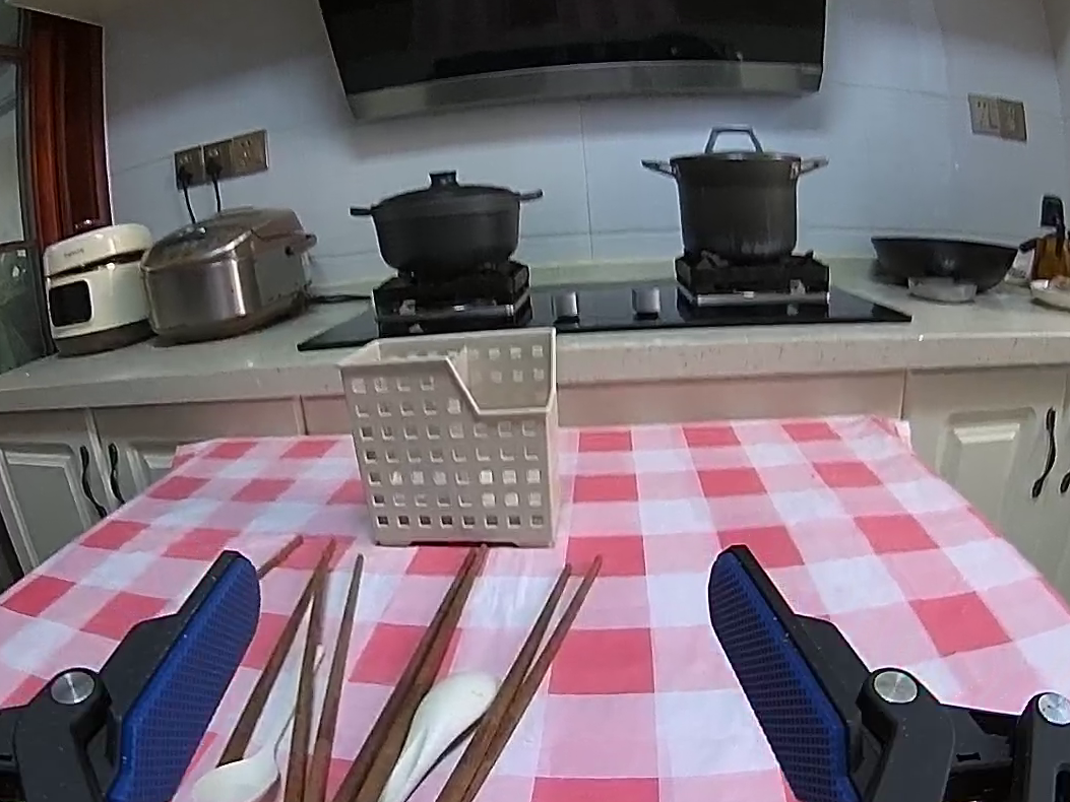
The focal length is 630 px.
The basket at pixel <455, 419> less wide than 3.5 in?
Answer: no
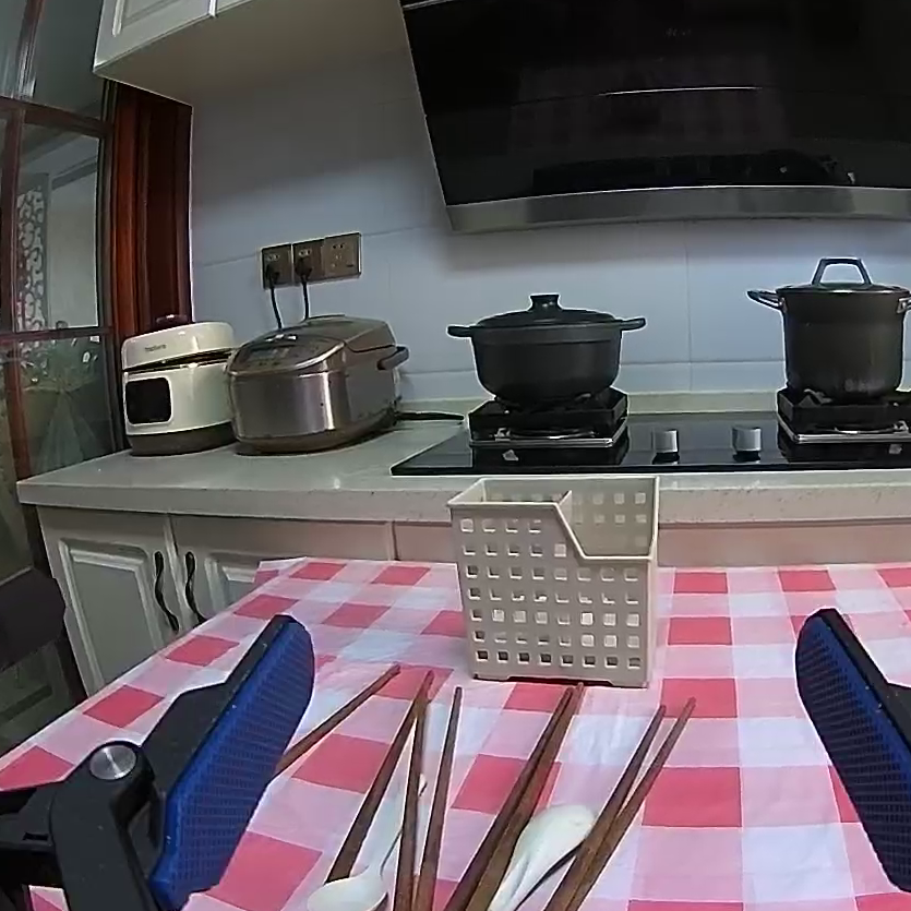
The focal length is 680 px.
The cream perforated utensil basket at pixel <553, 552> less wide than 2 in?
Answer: no
